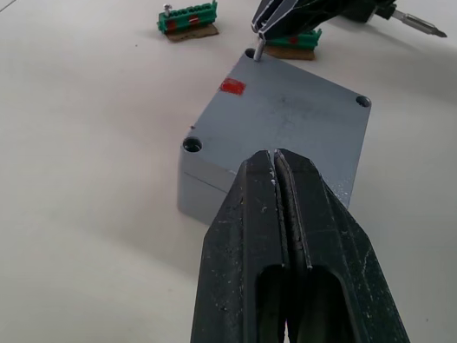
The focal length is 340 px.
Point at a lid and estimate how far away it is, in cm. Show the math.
Position in the image: (287, 112)
Endpoints: (202, 113), (361, 150)
Span in pixels = sqrt((361 - 202)^2 + (150 - 113)^2) = 163 px
Physical span: about 7.1 cm
Distance from the camera = focal length * physical span / span in pixels = 340 * 7.1 / 163 = 14.8 cm
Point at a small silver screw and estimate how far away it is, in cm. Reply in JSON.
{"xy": [258, 50], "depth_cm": 16.5}
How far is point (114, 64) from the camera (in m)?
0.219
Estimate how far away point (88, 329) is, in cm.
12.9
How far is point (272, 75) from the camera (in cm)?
16.3
